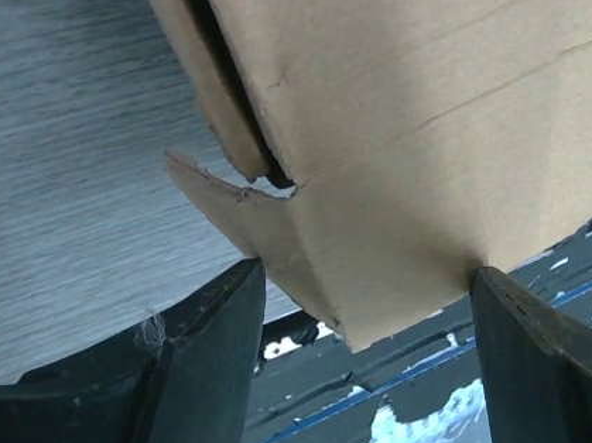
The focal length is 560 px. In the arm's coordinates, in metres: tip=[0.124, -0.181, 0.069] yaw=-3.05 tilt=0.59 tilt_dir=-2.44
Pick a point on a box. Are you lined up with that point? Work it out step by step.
Box: at (472, 55)
Spot straight below the gripper: (362, 265)
Error right in the picture ~ 0.021 m
Error up in the picture ~ 0.057 m
Picture right, in the arm's axes = (cos(yaw), sin(yaw)) = (cos(-3.05), sin(-3.05)) = (-0.996, -0.091)
Picture up, in the arm's axes = (-sin(yaw), cos(yaw)) = (0.091, -0.996)
Move = error right * picture right + error up * picture up = 0.021 * (-0.996, -0.091) + 0.057 * (0.091, -0.996) = (-0.016, -0.059) m
Target = tip + move = (0.124, -0.181) + (-0.016, -0.059) = (0.108, -0.240) m
Length of the move = sqrt((-0.016)**2 + (-0.059)**2) = 0.061 m
Lined up (within 0.02 m)? 0.061 >= 0.02, so no
